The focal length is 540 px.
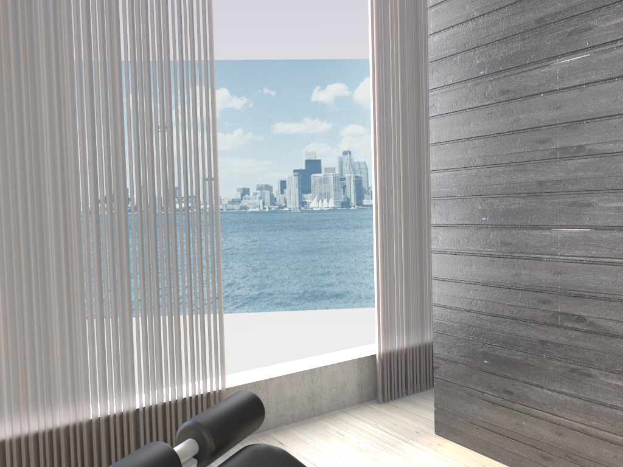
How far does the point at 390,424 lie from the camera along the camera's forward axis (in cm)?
274

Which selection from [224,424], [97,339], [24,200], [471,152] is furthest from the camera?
[471,152]

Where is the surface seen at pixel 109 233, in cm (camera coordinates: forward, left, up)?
(217, 82, 0)

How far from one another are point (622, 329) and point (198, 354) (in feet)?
5.51

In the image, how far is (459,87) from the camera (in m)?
2.38

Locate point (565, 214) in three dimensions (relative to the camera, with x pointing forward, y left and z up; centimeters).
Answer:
(200, -94, 7)

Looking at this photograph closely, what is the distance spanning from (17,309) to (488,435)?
1.98 meters

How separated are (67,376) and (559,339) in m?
1.90

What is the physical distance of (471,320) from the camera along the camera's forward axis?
2387 millimetres

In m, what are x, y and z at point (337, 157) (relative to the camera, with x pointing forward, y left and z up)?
(31.75, -1.52, 4.46)

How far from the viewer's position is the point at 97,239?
2.16 meters

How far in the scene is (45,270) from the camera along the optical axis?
2046 millimetres

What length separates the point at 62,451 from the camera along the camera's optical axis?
2.09 meters

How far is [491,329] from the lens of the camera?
7.55 feet

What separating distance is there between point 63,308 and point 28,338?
0.16 m

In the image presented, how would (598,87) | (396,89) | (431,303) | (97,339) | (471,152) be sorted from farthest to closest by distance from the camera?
(431,303)
(396,89)
(471,152)
(97,339)
(598,87)

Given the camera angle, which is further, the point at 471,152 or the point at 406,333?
the point at 406,333

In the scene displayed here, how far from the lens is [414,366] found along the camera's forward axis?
3.16 m

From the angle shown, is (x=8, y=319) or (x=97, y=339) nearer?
(x=8, y=319)

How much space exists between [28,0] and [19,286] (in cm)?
107

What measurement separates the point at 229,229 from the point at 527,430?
29.8m

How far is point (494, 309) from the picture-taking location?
90.0 inches

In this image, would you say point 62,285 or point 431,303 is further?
point 431,303
